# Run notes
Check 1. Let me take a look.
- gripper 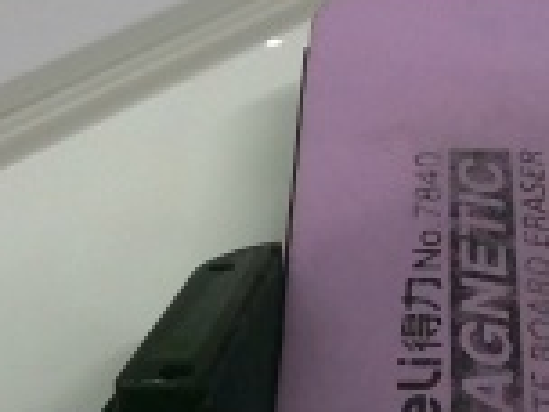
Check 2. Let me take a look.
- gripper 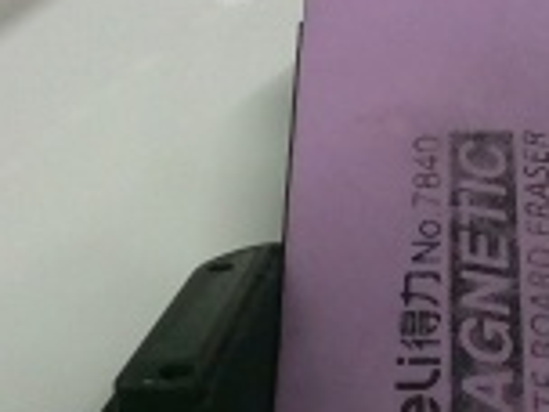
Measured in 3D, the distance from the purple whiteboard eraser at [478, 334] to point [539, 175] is 2.1 cm.
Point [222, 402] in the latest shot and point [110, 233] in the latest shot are 7.9 cm apart.
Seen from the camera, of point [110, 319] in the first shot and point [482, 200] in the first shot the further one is point [110, 319] in the first shot.
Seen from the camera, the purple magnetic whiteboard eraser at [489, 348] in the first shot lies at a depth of 8.3 cm.
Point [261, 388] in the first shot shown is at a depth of 8.1 cm.
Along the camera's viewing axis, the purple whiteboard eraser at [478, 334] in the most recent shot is 8.3 cm out.
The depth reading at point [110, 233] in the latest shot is 14.6 cm.
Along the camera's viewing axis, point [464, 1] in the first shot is 11.1 cm out.
